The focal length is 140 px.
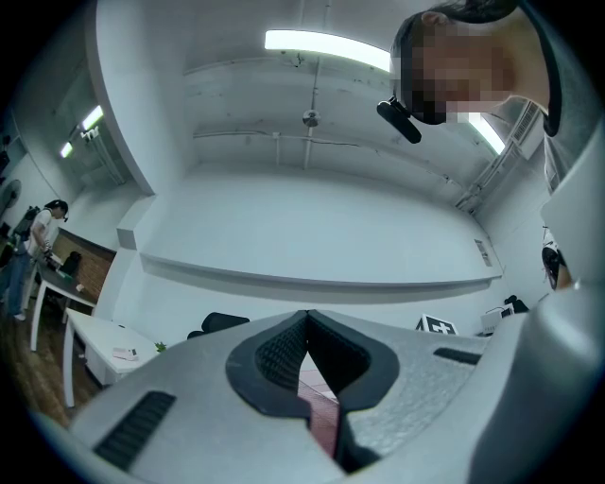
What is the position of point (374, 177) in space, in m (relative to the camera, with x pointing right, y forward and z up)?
(1.121, 2.002, 1.010)

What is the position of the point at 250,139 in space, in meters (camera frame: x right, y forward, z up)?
(-0.726, 1.630, 1.384)

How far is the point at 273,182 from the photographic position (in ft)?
5.466

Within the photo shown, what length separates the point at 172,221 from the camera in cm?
120.6

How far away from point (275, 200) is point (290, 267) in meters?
0.780

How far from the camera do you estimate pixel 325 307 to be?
3.602 ft

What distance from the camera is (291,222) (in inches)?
53.18

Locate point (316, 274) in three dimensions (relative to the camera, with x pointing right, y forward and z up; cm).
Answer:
(9.9, 109.8, -26.3)

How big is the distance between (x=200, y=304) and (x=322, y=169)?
86.40 inches

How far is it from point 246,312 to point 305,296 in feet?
1.626

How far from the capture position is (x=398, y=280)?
1140 millimetres

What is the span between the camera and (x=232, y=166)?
1.810m

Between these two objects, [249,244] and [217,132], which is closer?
[249,244]

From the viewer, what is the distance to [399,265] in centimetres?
122.7

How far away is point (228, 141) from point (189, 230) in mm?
1380

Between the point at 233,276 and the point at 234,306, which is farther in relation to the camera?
the point at 233,276

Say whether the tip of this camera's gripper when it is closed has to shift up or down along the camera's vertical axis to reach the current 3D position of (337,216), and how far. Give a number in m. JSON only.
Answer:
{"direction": "up", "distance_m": 0.321}

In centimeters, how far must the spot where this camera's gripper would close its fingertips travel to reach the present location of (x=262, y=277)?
106.8

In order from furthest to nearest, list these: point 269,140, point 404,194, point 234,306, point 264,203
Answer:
1. point 404,194
2. point 269,140
3. point 264,203
4. point 234,306

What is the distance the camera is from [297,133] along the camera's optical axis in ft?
5.221

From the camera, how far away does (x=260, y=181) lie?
166.6cm

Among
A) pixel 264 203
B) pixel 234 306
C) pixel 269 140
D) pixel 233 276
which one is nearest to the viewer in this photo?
pixel 234 306

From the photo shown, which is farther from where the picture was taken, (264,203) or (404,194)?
(404,194)

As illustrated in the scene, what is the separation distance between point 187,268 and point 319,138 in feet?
6.820

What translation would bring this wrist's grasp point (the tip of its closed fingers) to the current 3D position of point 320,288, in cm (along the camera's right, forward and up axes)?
(14.1, 107.2, -35.5)

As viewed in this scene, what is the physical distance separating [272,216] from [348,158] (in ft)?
4.580

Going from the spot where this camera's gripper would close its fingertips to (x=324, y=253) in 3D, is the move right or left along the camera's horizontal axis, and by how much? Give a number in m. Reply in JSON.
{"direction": "right", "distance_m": 0.173}
